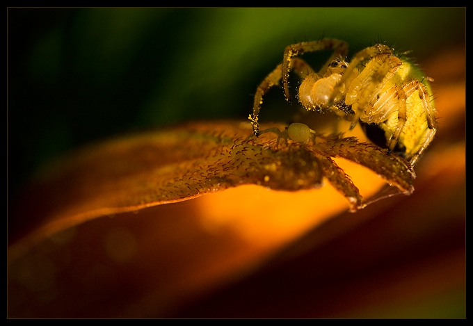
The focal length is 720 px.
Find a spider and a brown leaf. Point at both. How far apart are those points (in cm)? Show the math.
Spider: pixel (362, 93), depth ≈ 3.5 cm
Brown leaf: pixel (190, 171), depth ≈ 3.3 cm
Offset across the image ≈ 0.9 cm
Depth offset = 3.5 - 3.3 = 0.2 cm
Distance = √(offset across the image² + depth offset²) = √(0.9² + 0.2²) = 0.9 cm
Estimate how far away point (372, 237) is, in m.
0.040
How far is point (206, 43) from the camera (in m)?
0.043
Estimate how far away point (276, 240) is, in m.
0.038
